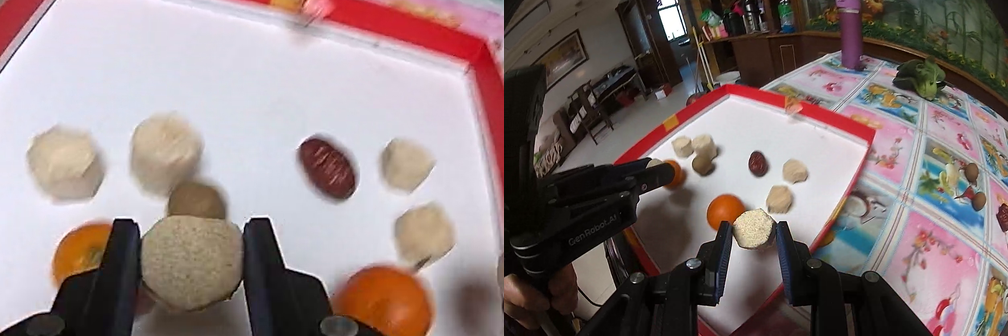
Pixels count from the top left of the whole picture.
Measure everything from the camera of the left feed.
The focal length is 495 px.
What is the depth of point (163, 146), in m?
0.170
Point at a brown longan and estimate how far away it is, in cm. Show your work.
Location: (194, 198)
Edges: (169, 196), (225, 200)
Size in pixels = √((225 − 169)² + (200 − 196)²) = 56 px
Actual size ≈ 1.9 cm
Depth = focal length × actual size ÷ size in pixels = 495 × 1.9 ÷ 56 = 16.8 cm
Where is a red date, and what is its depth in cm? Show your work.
Location: (326, 166)
Edges: (302, 142), (353, 194)
Size in pixels = √((353 − 302)² + (194 − 142)²) = 73 px
Actual size ≈ 2.9 cm
Depth = focal length × actual size ÷ size in pixels = 495 × 2.9 ÷ 73 = 19.7 cm
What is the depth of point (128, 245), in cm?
11.4
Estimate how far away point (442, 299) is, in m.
0.162
